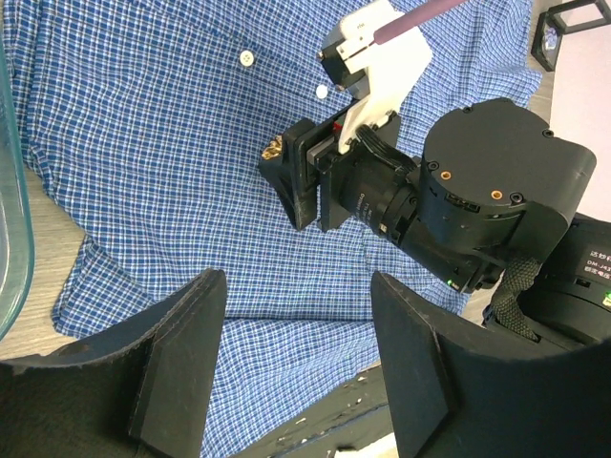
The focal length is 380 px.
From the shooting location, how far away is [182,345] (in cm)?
9.4

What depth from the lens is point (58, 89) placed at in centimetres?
24.9

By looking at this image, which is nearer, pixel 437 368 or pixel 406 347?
pixel 437 368

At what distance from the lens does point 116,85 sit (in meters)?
0.272

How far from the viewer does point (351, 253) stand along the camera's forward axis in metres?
0.427

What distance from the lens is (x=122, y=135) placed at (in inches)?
11.04

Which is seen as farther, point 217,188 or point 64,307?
point 217,188

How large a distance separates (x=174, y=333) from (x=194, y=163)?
25.0cm

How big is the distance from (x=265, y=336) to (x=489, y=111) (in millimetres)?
275

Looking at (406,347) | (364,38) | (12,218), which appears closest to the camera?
(406,347)

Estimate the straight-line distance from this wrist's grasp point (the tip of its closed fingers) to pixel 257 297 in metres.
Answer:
0.222

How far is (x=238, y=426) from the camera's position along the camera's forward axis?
1.202ft

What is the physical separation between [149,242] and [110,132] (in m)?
0.087

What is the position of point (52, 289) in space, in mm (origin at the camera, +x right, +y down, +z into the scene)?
(-185, 43, 270)

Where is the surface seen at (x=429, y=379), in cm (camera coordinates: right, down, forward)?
(2.7, 3.3, 8.2)

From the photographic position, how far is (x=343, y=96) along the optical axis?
15.37 inches

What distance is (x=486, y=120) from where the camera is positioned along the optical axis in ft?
0.558

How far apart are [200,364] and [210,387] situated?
0.018 metres

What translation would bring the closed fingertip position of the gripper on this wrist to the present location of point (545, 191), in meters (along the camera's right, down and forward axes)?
(0.103, -0.035, 0.005)

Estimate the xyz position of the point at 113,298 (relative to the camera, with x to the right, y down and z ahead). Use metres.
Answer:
(-0.152, 0.053, 0.293)

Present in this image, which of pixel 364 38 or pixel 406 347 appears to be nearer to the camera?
pixel 406 347

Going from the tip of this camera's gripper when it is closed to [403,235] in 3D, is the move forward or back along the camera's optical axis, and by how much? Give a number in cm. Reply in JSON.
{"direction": "forward", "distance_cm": 9.1}

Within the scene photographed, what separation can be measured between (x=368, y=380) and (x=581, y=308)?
12.95 inches

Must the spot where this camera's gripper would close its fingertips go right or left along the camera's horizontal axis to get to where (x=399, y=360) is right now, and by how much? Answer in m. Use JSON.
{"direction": "right", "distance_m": 0.030}

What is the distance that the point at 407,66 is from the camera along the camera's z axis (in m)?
0.211

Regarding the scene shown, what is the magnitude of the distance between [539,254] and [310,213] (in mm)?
165

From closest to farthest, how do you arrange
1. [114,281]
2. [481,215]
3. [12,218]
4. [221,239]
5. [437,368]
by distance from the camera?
1. [437,368]
2. [481,215]
3. [12,218]
4. [114,281]
5. [221,239]
